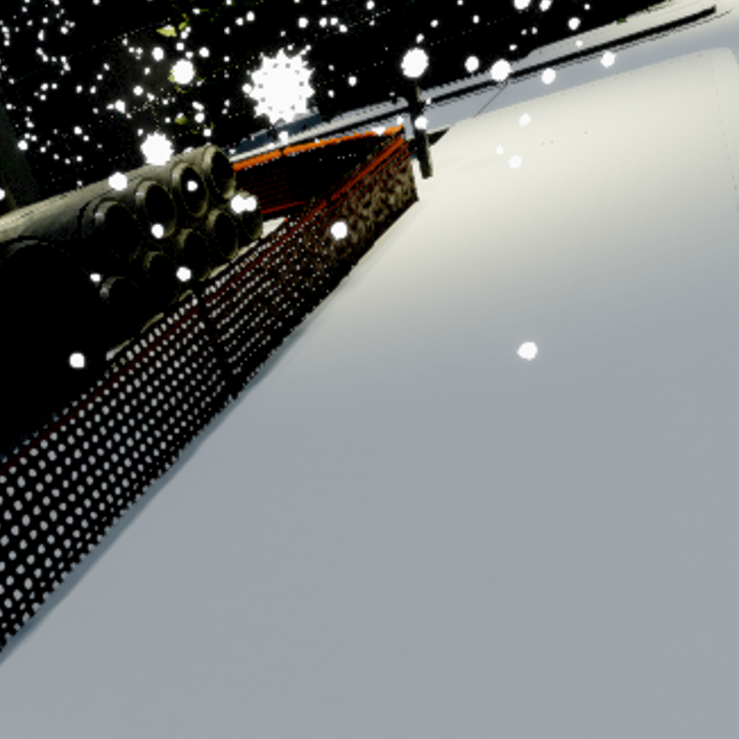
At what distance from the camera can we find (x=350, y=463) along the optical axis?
5119 mm

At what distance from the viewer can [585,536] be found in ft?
12.7

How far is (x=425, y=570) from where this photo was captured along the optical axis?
3842 mm

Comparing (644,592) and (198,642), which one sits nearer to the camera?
(644,592)

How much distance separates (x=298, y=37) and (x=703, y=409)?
110ft

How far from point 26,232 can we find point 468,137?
9608 mm

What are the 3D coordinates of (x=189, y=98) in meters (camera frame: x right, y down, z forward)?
(-9.34, -13.23, 38.22)

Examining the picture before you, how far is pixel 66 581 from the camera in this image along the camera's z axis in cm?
452

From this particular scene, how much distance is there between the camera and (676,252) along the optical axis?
7255mm

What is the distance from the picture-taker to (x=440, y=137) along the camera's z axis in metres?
19.0

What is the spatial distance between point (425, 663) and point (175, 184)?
10355 millimetres

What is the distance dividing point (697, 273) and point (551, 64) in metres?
20.2

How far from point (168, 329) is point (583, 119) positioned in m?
10.7

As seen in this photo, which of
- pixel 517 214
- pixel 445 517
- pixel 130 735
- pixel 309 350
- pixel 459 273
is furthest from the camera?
pixel 517 214

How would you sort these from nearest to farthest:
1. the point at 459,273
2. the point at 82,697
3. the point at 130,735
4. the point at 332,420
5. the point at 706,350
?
the point at 130,735
the point at 82,697
the point at 706,350
the point at 332,420
the point at 459,273

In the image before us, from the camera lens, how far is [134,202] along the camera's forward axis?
36.3 ft

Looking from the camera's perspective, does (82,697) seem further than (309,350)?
No

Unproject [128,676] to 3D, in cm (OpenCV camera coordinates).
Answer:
(-128, 163, 350)

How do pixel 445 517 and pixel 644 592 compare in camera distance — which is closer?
pixel 644 592

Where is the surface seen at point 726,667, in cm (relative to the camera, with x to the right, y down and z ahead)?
(135, 117, 293)

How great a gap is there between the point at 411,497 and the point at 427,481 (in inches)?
7.3

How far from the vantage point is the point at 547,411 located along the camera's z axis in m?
5.14

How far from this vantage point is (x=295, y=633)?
3574mm
